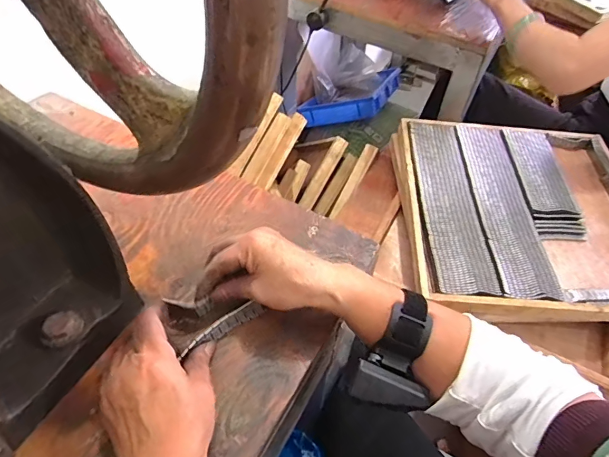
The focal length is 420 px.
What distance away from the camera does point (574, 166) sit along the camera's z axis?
76.6 centimetres

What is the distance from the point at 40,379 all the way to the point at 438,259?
48.1 cm

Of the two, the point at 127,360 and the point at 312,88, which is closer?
the point at 127,360

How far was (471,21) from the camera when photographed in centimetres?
83.5

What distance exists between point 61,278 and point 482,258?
1.718 ft

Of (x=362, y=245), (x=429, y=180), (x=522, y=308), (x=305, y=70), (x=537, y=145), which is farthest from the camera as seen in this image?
(x=305, y=70)

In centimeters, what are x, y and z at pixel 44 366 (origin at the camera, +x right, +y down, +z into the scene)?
(-19.1, 10.2, 32.1)

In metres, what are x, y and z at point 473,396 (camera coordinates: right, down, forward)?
(0.134, 0.133, 0.324)

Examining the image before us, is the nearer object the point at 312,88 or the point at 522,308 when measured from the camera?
the point at 522,308

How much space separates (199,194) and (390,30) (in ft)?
1.839

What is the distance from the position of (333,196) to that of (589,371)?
20.98 inches

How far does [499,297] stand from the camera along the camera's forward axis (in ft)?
1.843

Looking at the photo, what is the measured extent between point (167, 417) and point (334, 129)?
1143 millimetres

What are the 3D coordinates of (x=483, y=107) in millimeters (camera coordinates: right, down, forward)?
(399, -271, 912)

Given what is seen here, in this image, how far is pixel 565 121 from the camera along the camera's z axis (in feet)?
2.927

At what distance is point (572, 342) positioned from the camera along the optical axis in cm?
60.4

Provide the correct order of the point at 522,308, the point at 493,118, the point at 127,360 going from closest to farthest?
1. the point at 127,360
2. the point at 522,308
3. the point at 493,118

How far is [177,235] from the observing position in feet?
1.442

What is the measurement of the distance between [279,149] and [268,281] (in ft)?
1.548

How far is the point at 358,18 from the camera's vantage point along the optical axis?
81.7cm

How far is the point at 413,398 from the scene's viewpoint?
337 millimetres

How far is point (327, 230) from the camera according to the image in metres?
0.455

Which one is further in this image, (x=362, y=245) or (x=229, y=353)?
(x=362, y=245)
